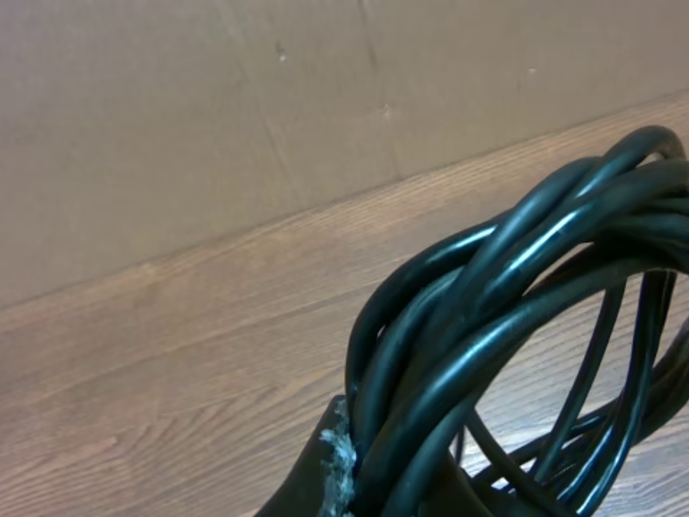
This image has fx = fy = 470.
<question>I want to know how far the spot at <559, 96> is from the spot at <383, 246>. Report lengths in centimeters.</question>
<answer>It's about 31.4 centimeters.</answer>
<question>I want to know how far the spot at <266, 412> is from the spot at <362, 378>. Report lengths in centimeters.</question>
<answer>It's about 44.8 centimeters.</answer>
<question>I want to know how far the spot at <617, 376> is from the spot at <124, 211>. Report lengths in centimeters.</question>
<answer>It's about 61.2 centimeters.</answer>
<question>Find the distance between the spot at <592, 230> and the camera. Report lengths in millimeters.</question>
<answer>75 millimeters from the camera.</answer>
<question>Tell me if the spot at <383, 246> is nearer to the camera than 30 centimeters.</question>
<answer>No.</answer>
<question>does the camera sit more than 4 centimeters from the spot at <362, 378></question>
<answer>Yes.</answer>
